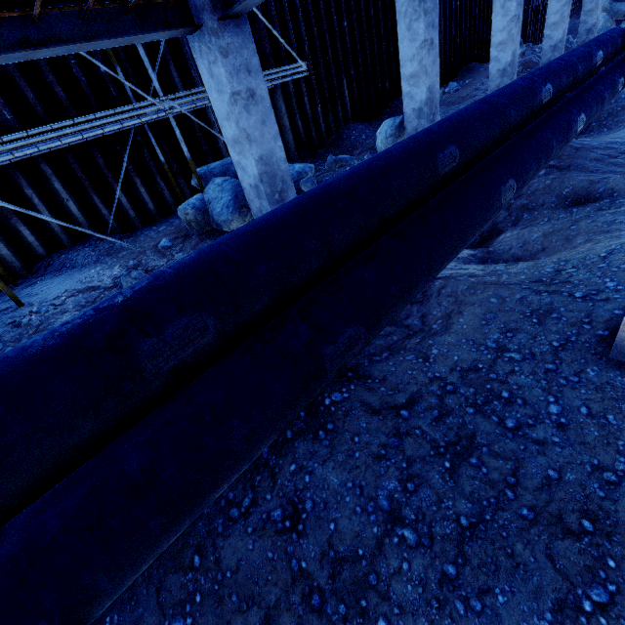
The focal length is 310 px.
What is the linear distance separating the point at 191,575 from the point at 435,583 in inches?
68.6

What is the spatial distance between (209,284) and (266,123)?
12.4 feet

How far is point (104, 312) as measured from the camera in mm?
1734

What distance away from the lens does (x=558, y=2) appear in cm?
1145

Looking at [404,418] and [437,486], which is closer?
[437,486]

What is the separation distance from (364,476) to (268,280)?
1.67 m

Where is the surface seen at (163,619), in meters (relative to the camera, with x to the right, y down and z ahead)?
(-1.09, 2.24, 2.28)

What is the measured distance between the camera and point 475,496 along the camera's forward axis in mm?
2232

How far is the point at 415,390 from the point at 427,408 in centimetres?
21

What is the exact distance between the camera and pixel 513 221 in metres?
7.18

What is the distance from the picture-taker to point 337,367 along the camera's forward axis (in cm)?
239

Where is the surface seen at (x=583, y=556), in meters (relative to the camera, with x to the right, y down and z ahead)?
(1.66, 1.49, 1.91)

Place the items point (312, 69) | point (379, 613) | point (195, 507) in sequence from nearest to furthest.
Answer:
point (195, 507)
point (379, 613)
point (312, 69)

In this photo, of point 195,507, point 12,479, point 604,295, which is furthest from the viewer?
point 604,295

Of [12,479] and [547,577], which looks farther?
[547,577]

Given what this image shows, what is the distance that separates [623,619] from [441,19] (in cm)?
1916

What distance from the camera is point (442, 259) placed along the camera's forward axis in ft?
10.3

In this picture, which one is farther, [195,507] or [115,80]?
[115,80]

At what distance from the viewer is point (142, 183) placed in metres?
7.61

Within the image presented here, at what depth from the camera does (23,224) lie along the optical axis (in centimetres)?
637

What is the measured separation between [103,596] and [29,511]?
0.57 m

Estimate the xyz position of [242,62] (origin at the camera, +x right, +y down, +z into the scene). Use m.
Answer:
(-0.93, -3.34, 4.18)

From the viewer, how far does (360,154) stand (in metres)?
9.98
